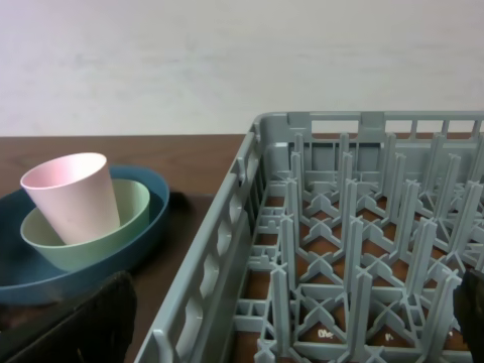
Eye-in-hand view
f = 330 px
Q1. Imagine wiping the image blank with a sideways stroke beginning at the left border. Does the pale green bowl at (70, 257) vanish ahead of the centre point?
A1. yes

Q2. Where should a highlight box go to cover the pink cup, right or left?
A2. left

